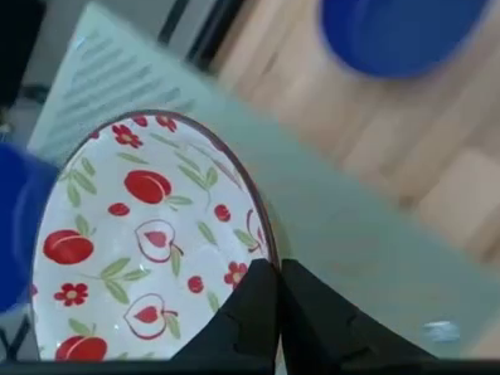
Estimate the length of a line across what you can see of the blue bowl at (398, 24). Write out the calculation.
True size ≈ 10.8 cm
Edges: (323, 29), (471, 29)
Apparent size = 471 - 323 = 148 px
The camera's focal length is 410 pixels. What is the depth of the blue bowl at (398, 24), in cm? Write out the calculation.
Distance from the camera = focal length × true size / apparent size = 410 × 10.8 / 148 = 29.9 cm
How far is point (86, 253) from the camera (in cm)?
17.6
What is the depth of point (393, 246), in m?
0.18
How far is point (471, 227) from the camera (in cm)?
29.4
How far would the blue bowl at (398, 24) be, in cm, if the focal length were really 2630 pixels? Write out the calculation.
Distance from the camera = focal length × true size / apparent size = 2630 × 10.8 / 148 = 191.9 cm
